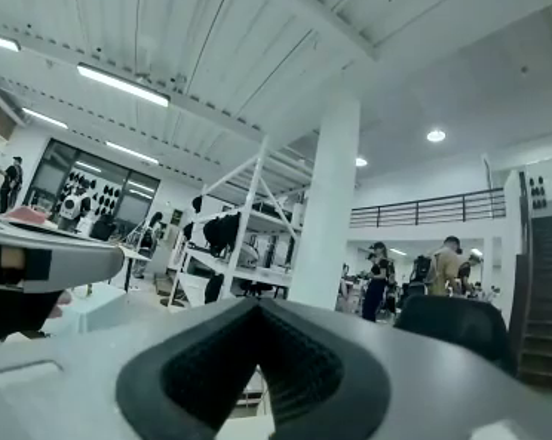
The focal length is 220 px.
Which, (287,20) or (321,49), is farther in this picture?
(321,49)

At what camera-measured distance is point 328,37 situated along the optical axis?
4.134 ft

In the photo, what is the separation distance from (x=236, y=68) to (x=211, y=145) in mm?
1611

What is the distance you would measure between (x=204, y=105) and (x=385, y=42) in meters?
2.09

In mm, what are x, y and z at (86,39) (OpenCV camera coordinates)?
(-1950, -1814, 1386)

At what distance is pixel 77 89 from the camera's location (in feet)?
6.92

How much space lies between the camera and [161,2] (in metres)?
1.13

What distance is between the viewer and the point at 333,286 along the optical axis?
1.47 m

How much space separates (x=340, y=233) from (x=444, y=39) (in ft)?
4.83

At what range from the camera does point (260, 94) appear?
2.17 meters

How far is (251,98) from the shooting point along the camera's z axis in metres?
2.25

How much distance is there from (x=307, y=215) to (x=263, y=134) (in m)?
1.75

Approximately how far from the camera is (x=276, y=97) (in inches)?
85.81

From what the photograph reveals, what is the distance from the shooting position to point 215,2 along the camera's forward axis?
1.17m

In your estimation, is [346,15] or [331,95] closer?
[346,15]

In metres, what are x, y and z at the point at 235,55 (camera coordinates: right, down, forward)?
(-0.356, -1.490, 1.684)

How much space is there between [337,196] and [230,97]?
5.523ft

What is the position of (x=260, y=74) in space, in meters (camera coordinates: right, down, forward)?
(-0.136, -1.406, 1.892)

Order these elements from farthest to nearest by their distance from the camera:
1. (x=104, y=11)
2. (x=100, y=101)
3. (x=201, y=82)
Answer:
(x=100, y=101), (x=201, y=82), (x=104, y=11)

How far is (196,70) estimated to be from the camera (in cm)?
188.0

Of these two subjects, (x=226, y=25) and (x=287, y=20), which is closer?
(x=287, y=20)

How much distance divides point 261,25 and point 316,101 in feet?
3.00

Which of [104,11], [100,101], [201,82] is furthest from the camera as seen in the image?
[100,101]
